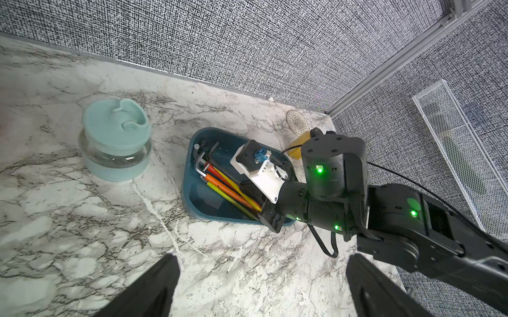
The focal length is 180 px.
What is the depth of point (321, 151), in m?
0.191
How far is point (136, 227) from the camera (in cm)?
26.5
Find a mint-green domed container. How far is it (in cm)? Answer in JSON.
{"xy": [115, 142], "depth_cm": 20.4}
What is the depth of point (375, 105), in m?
0.717
